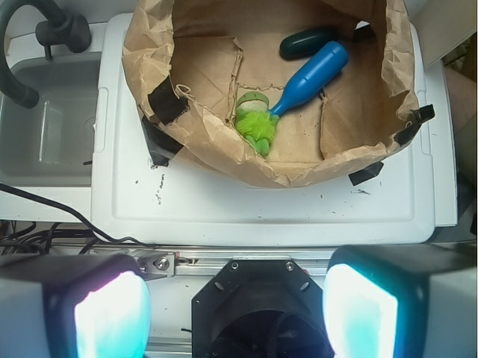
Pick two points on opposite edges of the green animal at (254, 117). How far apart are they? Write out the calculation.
Real size ≈ 5.6 cm
Opposite edges: (238, 100), (273, 136)
Size in pixels = √((273 − 238)² + (136 − 100)²) = 50 px
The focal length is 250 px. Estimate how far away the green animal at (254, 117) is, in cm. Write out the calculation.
Distance = focal length × real size ÷ size in pixels = 250 × 5.6 ÷ 50 = 28.0 cm
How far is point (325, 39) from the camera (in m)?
0.28
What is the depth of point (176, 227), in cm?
29.1
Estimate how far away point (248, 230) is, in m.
0.29
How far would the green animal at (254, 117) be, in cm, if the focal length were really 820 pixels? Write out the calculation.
Distance = focal length × real size ÷ size in pixels = 820 × 5.6 ÷ 50 = 91.8 cm
